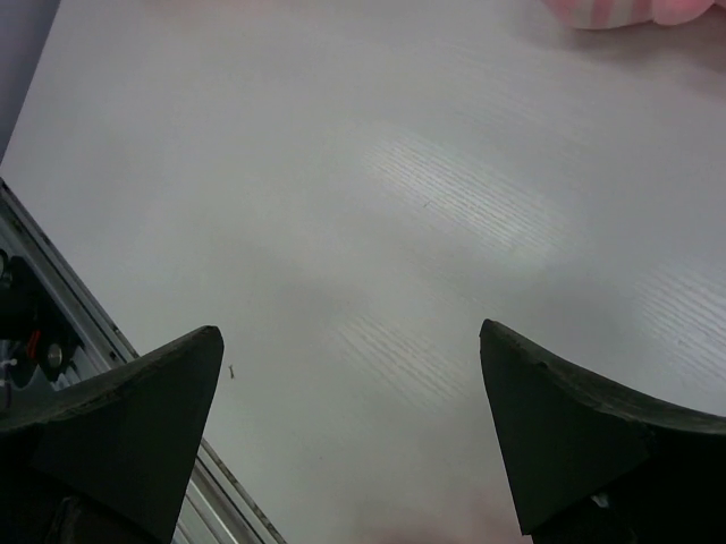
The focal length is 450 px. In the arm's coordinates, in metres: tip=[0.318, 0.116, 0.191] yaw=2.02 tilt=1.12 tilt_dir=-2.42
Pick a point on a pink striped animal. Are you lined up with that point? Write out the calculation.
Pink striped animal: at (608, 19)
Where the gripper would land if lowered vertically: (485, 341)
Gap right in the picture: about 0.090 m
Gap up in the picture: about 0.171 m
Picture right, in the arm's axes = (cos(yaw), sin(yaw)) = (cos(2.02), sin(2.02)) = (-0.434, 0.901)
Picture up, in the arm's axes = (-sin(yaw), cos(yaw)) = (-0.901, -0.434)
Move = gap right * picture right + gap up * picture up = 0.090 * (-0.434, 0.901) + 0.171 * (-0.901, -0.434) = (-0.193, 0.007) m
Target = tip + move = (0.318, 0.116) + (-0.193, 0.007) = (0.125, 0.123) m
Length of the move = sqrt((-0.193)^2 + 0.007^2) = 0.193 m
Lined up (within 0.02 m)? 0.193 >= 0.02, so no
